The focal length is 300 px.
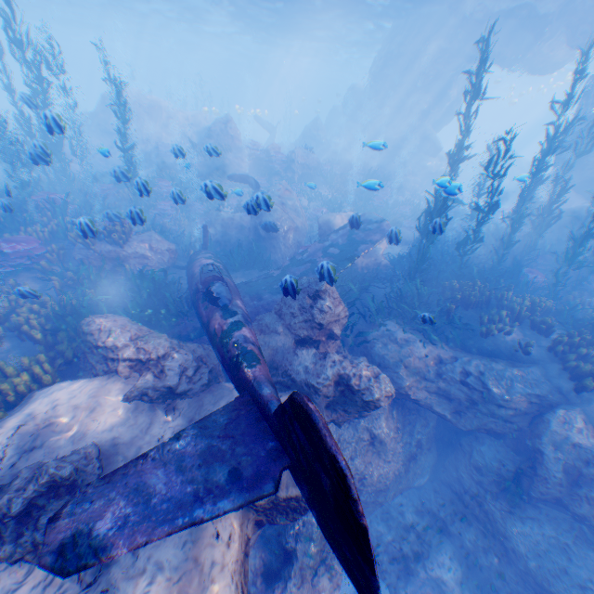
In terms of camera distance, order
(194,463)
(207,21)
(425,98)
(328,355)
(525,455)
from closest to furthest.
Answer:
(194,463) < (328,355) < (525,455) < (425,98) < (207,21)

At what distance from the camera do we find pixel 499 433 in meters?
8.23

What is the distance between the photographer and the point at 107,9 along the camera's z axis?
33.1m

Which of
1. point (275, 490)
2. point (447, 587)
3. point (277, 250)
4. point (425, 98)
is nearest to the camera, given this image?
point (275, 490)

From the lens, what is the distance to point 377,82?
28578 mm

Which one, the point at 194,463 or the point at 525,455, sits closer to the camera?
the point at 194,463

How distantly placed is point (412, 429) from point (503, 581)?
4.82 metres

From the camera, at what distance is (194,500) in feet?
10.6

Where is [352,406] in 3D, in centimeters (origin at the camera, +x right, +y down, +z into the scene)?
(121, 241, 650)

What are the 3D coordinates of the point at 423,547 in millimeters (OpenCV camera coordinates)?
(4076, 8047, 9555)

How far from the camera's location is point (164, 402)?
20.2ft

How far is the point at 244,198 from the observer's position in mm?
20250

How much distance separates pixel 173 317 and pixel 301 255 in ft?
15.9

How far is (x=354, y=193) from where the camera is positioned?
68.6ft

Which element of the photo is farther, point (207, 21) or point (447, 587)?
point (207, 21)

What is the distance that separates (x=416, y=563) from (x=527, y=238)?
543 inches

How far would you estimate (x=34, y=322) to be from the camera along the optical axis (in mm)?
7453

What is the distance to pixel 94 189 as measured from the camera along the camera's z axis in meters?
17.0

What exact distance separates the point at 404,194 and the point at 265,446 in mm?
24210

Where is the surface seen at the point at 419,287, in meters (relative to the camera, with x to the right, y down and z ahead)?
(4.17, -0.33, 10.07)

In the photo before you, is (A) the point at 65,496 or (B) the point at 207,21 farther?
(B) the point at 207,21

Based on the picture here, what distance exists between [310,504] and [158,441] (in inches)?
129

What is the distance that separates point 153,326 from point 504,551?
11896 millimetres
